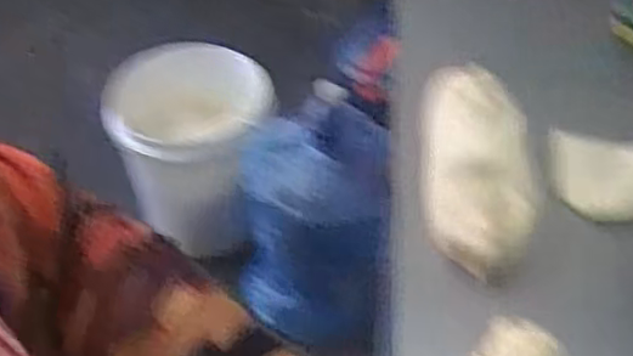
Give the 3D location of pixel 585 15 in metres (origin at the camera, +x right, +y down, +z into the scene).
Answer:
(0.338, -0.205, 0.996)

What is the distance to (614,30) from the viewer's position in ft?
3.206

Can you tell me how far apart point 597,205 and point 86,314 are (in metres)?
0.543

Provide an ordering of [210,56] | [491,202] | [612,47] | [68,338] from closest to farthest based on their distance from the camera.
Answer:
[68,338], [491,202], [612,47], [210,56]

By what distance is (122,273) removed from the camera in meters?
0.373

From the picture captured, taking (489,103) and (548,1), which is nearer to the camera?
(489,103)

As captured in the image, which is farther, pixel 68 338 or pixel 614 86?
pixel 614 86

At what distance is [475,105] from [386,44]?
31.58 inches

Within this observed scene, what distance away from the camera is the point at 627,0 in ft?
3.119

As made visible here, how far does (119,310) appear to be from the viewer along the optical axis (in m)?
0.367

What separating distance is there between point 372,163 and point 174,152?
0.388 metres

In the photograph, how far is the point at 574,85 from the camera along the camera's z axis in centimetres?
106.6

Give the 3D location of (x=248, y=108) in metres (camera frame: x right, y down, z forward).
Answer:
(-0.137, -0.139, 1.569)

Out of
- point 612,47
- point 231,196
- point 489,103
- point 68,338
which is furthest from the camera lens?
point 231,196

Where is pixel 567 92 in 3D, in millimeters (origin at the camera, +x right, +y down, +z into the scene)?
(344, -116, 1081)

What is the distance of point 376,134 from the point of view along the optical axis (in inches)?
52.90

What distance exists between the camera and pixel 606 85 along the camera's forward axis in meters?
1.031

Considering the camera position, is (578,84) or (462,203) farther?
(578,84)

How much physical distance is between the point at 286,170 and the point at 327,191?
0.088m

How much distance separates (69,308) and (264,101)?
1.232 meters

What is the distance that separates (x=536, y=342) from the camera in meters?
0.593

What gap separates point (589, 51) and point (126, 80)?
3.159 feet

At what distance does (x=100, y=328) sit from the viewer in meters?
0.366
